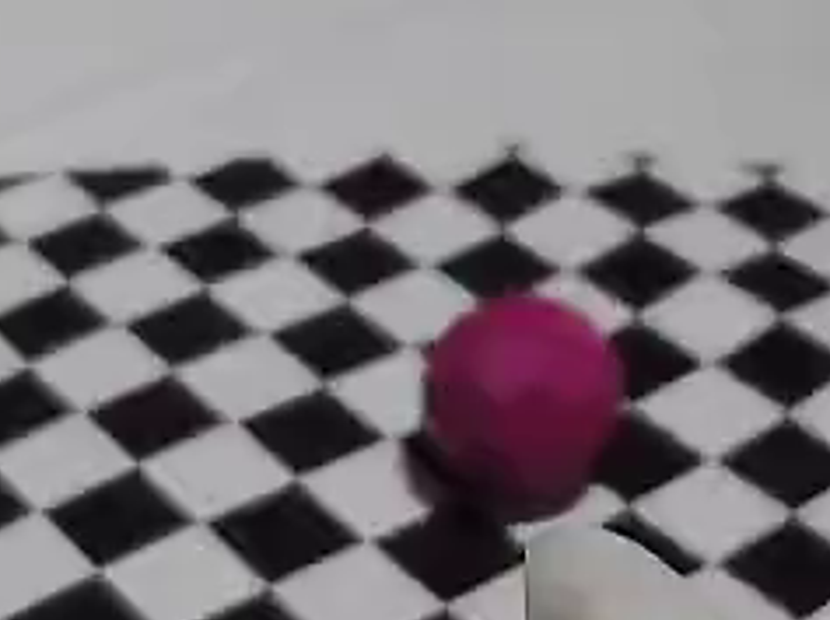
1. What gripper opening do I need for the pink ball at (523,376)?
1.3 in wide.
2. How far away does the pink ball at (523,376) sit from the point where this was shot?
It's 12.1 in away.
